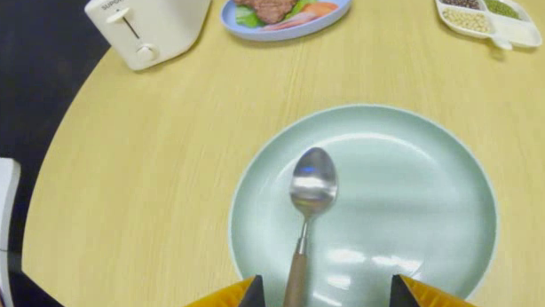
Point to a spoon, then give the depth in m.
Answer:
(303,240), 0.194 m

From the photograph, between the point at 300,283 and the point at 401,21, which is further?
the point at 401,21

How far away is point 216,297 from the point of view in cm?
12.0

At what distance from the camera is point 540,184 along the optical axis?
6.90 inches

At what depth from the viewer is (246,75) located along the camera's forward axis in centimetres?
33.9

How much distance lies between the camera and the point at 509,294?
140 mm

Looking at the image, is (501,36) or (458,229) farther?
(501,36)

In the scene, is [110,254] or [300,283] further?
[110,254]

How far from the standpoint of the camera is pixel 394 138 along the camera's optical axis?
0.759 ft

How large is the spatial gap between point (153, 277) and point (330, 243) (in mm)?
176

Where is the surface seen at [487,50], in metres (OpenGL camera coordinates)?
(0.271, 0.162, -0.272)

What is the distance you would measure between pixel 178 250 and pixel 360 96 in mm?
251

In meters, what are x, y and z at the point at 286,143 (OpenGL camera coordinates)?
(0.011, 0.010, -0.243)

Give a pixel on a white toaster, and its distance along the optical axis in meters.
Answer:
[150, 10], 0.290 meters

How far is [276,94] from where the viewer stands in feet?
1.017

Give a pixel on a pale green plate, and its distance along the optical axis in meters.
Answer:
(416, 187), 0.207 meters

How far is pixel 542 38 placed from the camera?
0.253m

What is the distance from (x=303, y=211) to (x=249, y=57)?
24.7 cm

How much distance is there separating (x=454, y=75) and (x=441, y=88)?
1.23 inches

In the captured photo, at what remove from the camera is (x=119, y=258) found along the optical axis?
0.255m
